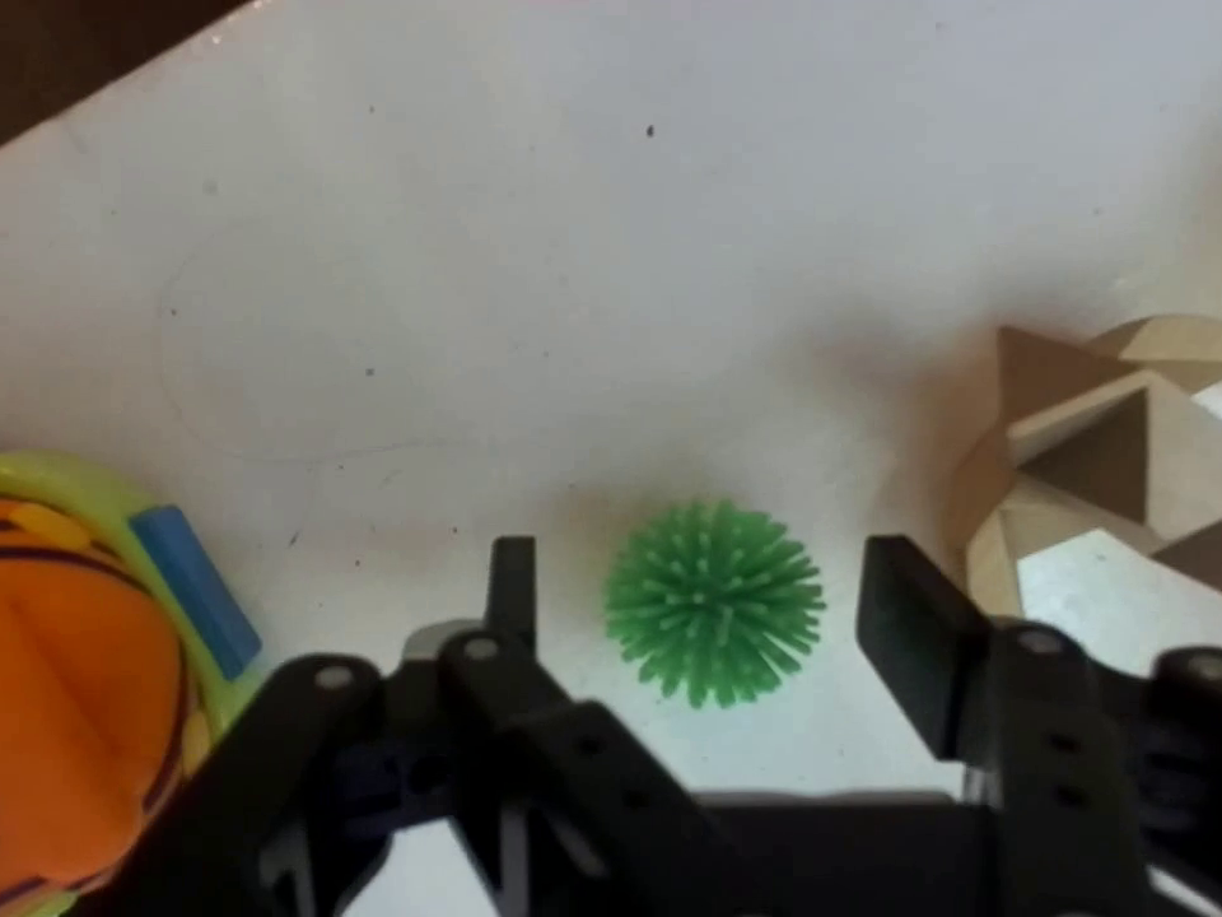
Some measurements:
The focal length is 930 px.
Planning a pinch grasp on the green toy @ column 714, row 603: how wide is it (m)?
0.04 m

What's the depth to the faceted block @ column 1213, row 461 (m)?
0.15 m

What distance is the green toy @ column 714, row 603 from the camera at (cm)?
16 cm

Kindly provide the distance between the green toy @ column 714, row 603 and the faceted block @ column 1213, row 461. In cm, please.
8 cm

